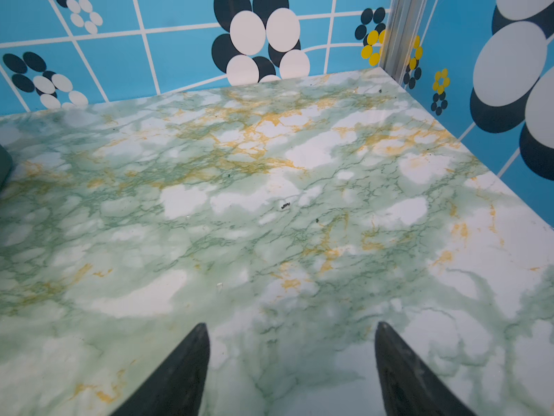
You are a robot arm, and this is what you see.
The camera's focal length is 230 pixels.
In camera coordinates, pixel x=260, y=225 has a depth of 7.9 in.
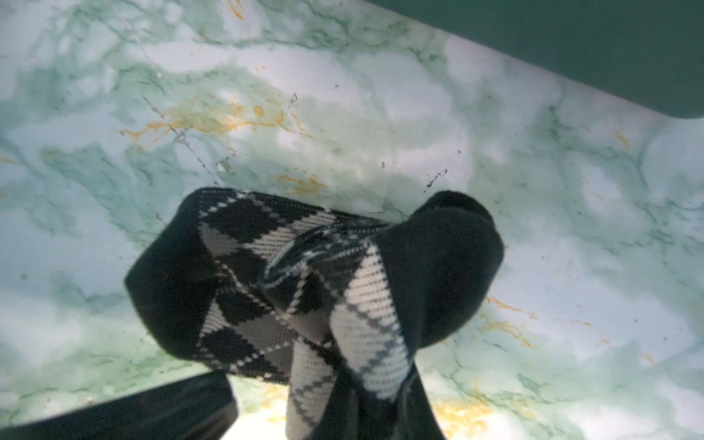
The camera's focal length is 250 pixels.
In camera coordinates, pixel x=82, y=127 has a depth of 4.4 in.
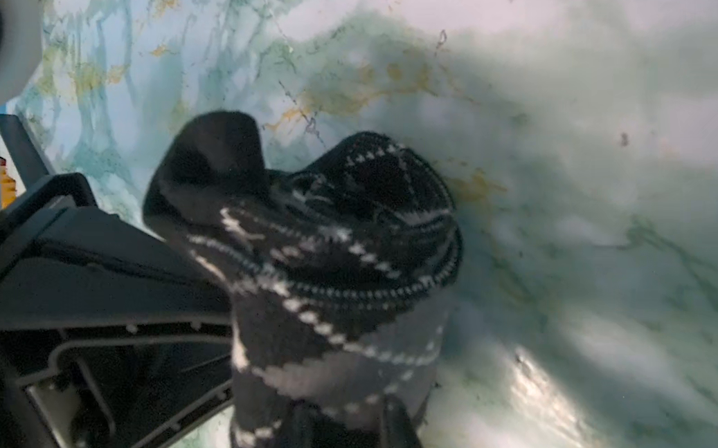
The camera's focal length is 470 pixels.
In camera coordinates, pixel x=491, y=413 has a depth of 5.0 in.
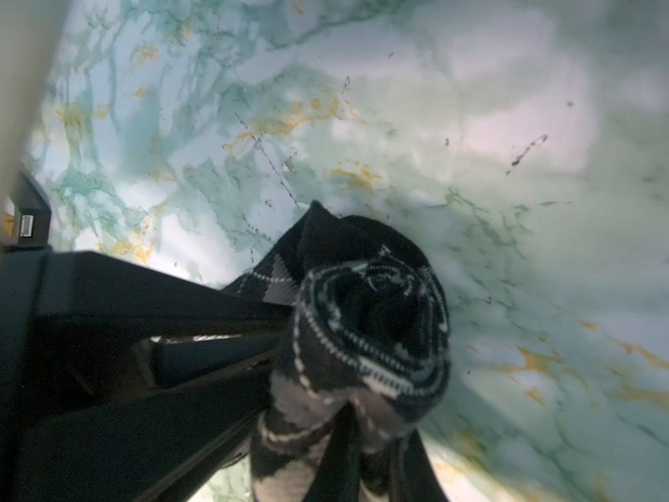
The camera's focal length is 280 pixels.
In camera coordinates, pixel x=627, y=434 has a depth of 2.8 in.
